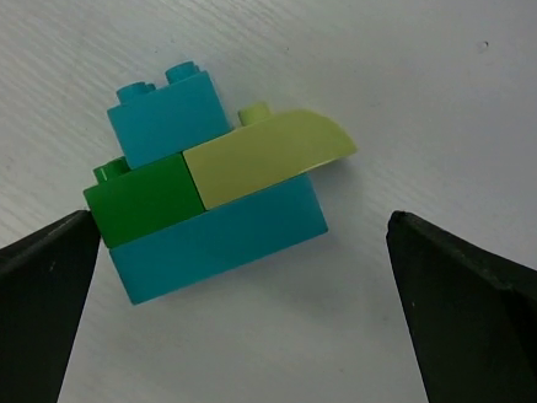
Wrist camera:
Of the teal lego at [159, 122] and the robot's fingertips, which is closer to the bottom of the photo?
The robot's fingertips are nearer the bottom of the photo than the teal lego at [159, 122].
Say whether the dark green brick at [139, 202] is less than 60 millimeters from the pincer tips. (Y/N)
Y
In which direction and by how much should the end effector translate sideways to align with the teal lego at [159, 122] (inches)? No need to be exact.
1 inch left, more or less.
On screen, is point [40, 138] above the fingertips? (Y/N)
Y.
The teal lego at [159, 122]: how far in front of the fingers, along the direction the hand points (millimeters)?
Estimated 16 millimeters.
